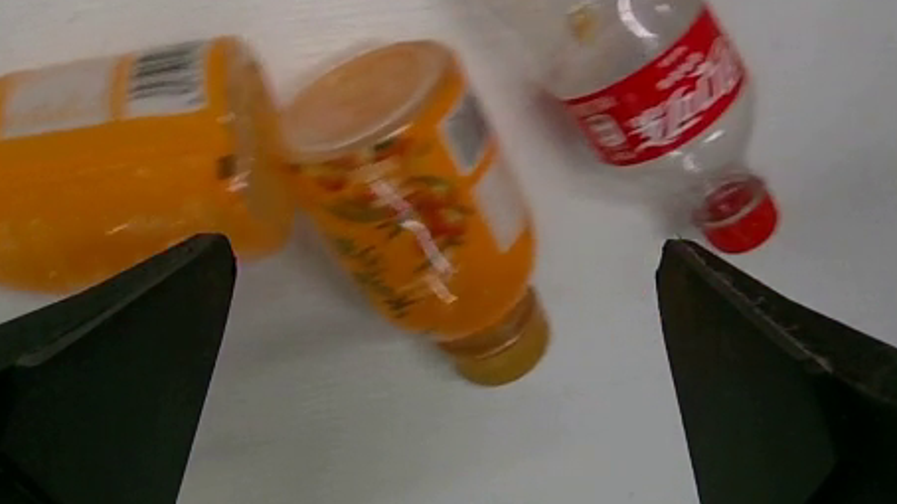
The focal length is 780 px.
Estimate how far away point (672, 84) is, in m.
0.244
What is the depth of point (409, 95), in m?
0.213
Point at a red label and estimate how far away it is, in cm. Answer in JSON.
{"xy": [639, 119], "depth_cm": 24.9}
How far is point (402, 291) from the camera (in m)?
0.228
